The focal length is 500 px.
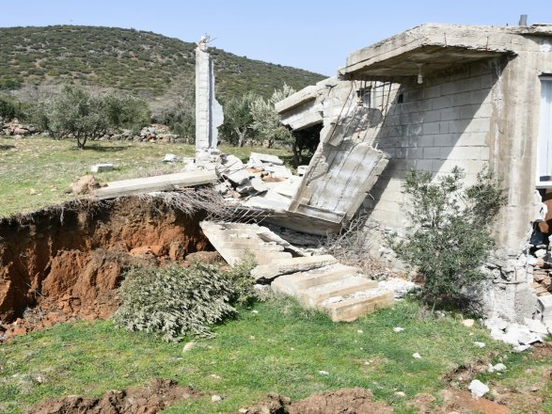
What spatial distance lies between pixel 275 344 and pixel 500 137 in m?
4.25

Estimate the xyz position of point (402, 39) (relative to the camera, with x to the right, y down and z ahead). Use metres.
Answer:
(1.67, -2.21, 6.67)

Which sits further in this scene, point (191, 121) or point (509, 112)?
point (191, 121)

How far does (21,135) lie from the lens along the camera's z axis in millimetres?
27184

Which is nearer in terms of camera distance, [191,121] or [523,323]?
[523,323]

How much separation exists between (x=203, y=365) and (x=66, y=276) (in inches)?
144

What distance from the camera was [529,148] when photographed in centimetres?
706

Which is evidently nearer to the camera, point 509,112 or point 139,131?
point 509,112

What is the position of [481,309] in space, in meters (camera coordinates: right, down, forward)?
(3.10, 1.53, 7.58)

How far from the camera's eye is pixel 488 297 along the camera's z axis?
24.6 ft

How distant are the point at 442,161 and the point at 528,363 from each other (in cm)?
335

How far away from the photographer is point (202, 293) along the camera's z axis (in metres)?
7.67

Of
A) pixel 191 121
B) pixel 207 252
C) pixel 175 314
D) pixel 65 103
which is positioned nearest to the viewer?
pixel 175 314

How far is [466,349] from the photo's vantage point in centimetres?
650

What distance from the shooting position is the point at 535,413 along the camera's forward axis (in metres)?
5.12

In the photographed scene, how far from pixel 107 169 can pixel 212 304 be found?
21.3 feet

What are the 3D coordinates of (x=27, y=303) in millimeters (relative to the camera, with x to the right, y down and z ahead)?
(-3959, 1537, 8043)

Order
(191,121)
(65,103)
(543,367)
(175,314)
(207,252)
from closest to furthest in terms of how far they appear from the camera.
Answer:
(543,367), (175,314), (207,252), (65,103), (191,121)

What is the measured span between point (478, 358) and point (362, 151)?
433 centimetres

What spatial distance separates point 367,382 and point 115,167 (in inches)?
392

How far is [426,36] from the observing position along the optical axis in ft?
20.6

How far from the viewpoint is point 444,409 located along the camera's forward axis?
511 cm

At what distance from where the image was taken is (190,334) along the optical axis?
7036 millimetres
